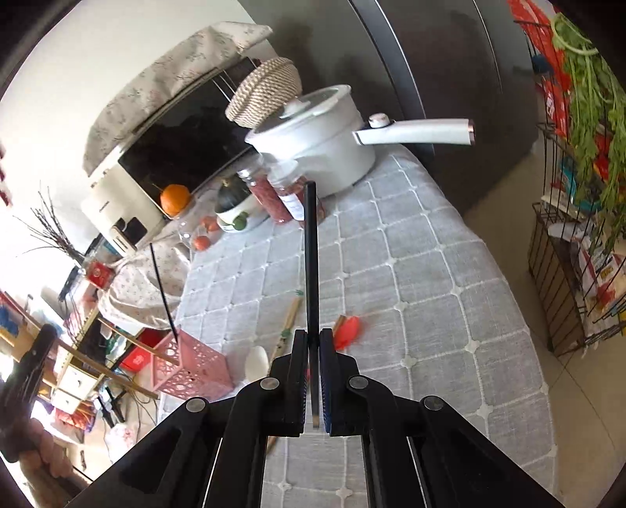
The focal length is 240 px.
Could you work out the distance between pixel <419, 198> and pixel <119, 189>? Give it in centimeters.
80.2cm
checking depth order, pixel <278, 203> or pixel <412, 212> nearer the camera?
pixel <412, 212>
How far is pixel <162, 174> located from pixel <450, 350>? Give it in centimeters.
72.3cm
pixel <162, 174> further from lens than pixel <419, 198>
yep
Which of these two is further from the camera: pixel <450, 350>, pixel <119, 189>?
pixel <119, 189>
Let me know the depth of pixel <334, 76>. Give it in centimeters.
50.8cm
